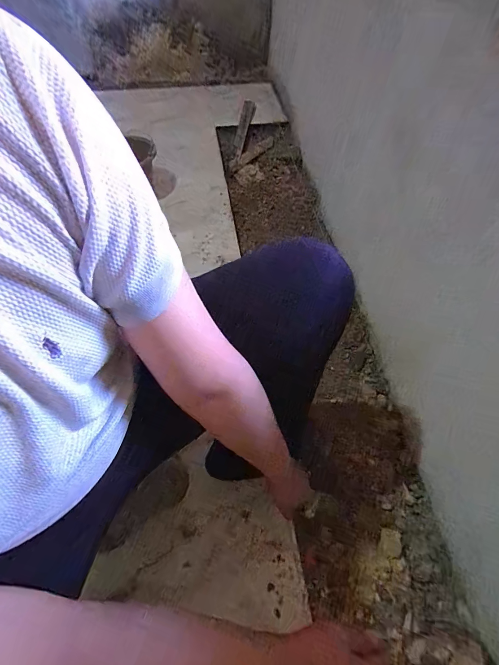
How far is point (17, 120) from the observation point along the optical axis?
192mm

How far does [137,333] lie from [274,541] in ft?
1.952

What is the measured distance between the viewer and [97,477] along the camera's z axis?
368 mm

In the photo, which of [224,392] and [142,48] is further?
[142,48]

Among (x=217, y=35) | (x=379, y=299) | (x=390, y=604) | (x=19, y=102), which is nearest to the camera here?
(x=19, y=102)

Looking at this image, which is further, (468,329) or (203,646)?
(468,329)

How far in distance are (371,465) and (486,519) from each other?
0.241m

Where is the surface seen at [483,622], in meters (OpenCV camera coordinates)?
(0.449, 0.555, 0.629)

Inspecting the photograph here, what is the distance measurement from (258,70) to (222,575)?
228.4 cm

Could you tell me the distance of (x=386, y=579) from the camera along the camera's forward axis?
0.691 metres

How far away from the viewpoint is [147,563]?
653 mm

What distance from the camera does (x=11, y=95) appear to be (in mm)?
191

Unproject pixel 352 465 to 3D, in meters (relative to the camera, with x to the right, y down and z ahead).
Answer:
(0.248, 0.321, 0.788)

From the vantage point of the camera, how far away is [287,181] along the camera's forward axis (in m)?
1.500

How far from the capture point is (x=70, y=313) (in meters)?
0.257

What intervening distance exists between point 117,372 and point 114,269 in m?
0.146

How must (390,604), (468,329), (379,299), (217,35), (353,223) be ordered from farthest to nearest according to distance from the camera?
(217,35) → (353,223) → (379,299) → (468,329) → (390,604)

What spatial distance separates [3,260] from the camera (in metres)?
0.199

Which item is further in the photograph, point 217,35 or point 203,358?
point 217,35

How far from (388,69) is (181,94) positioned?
4.201ft

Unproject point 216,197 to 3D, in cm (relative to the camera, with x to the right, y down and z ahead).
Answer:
(-13.7, -56.0, 136.4)

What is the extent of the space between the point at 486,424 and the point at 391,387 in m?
0.224

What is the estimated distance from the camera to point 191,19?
171.8 cm
